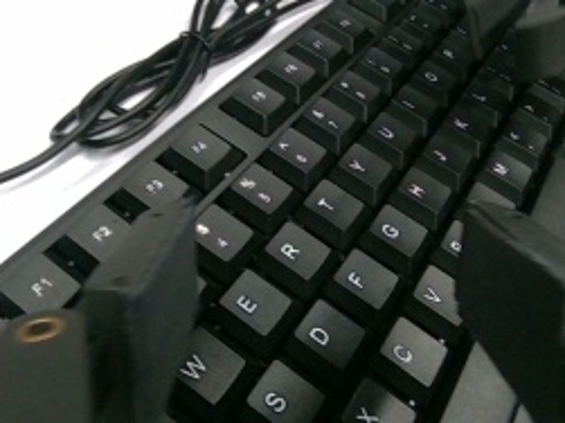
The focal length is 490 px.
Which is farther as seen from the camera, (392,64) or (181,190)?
(392,64)

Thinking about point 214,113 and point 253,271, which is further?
point 214,113

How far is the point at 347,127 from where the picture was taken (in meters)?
0.159

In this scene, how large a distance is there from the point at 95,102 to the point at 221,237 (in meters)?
0.081

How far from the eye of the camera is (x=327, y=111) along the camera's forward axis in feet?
0.530

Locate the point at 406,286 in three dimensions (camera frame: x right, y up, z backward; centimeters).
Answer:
(3.4, -2.1, -13.6)

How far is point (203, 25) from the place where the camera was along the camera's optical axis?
19.4 cm

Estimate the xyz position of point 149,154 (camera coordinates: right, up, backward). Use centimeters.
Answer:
(-3.9, 1.7, -14.4)

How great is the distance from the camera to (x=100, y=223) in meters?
0.125

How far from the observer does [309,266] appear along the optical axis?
0.129 m

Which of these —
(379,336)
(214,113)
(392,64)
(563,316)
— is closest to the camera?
(563,316)

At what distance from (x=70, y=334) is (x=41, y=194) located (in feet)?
0.348

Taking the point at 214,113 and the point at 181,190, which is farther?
the point at 214,113

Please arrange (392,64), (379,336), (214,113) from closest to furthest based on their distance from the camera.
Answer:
(379,336)
(214,113)
(392,64)

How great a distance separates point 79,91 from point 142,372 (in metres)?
0.140

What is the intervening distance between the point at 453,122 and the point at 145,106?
10.6 centimetres

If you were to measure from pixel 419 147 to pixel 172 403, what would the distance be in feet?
0.373

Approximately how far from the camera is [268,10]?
0.669 feet

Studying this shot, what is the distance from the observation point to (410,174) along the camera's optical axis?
0.501 feet

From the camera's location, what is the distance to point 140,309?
2.59 inches

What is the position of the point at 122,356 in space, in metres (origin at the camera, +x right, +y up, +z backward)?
(-0.022, -0.020, -0.066)

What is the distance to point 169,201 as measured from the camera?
132 mm

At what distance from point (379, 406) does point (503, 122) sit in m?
0.124
